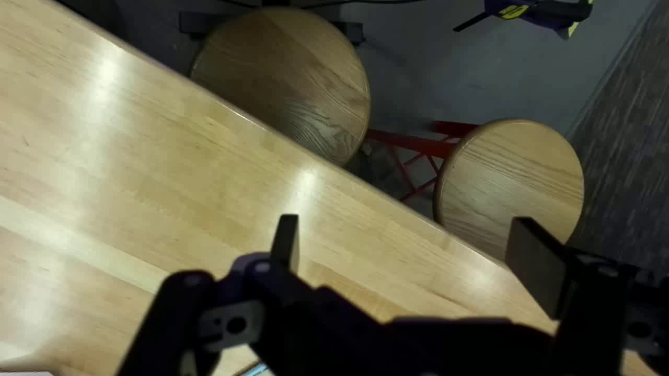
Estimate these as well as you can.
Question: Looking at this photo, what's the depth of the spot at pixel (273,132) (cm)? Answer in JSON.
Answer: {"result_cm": 38.0}

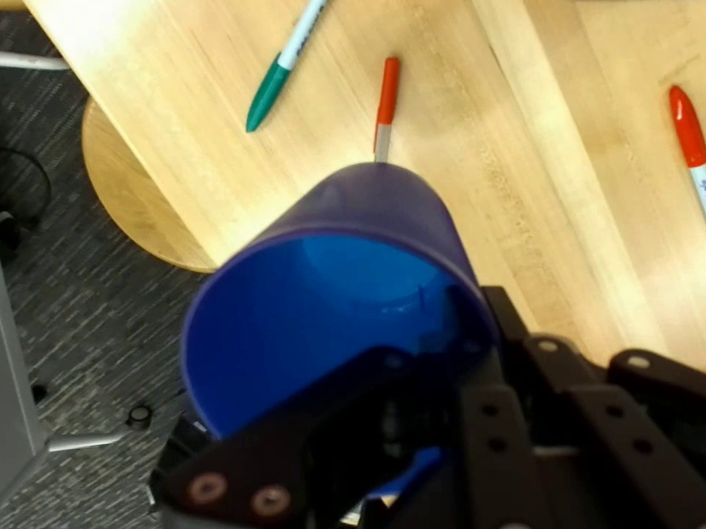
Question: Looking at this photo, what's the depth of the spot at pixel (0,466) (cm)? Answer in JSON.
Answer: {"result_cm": 158.6}

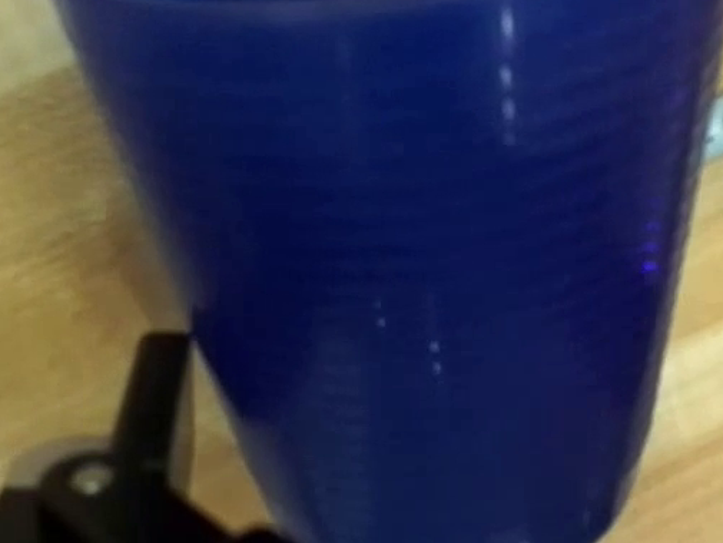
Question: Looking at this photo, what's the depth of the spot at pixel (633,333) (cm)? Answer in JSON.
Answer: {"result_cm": 13.1}

